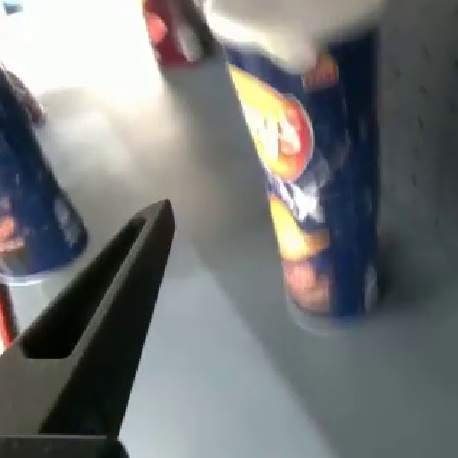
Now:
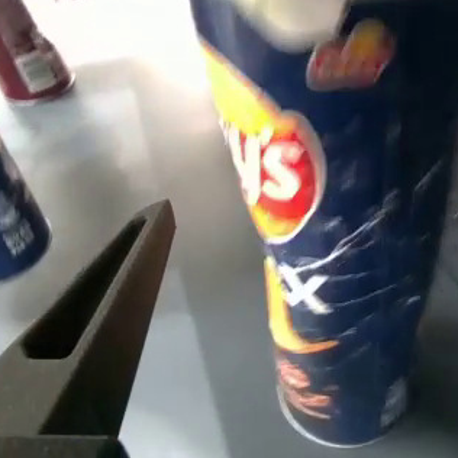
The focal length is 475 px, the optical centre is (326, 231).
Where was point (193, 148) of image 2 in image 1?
[170, 149]
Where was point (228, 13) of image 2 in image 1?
[257, 60]
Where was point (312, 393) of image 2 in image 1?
[317, 287]
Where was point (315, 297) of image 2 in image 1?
[314, 212]
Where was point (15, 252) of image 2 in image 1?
[71, 244]
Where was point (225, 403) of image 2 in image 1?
[251, 323]
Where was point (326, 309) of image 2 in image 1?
[321, 219]
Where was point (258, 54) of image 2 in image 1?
[277, 78]
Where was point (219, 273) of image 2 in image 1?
[221, 238]
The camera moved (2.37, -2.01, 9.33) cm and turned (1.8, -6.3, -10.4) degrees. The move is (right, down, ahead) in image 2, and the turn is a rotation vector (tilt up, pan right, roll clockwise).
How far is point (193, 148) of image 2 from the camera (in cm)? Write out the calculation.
Match in image 1: (170, 149)
Lens distortion: small
With the camera's turn undone = (170, 149) rotated by (-1.8, 6.3, 10.4) degrees = (242, 145)
Parallax in x = 242 - 193 = 49 px
Pixels from centre = 242 - 326 = -84 px
Depth = (focal length × move right - pixels from centre × move ahead) / parallax = (475 × 2.37 - (-84) × 9.33) / 49 = (1125.75 - (-783.72)) / 49 = 1909.47 / 49 = 39.0 cm
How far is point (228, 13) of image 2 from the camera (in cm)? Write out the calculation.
Match in image 1: (257, 60)
Lens distortion: small
With the camera's turn undone = (257, 60) rotated by (-1.8, 6.3, 10.4) degrees = (340, 73)
Parallax in x = 340 - 228 = 112 px
Pixels from centre = 340 - 326 = 14 px
Depth = (focal length × move right - pixels from centre × move ahead) / parallax = (475 × 2.37 - 14 × 9.33) / 112 = (1125.75 - 130.62) / 112 = 995.13 / 112 = 8.9 cm
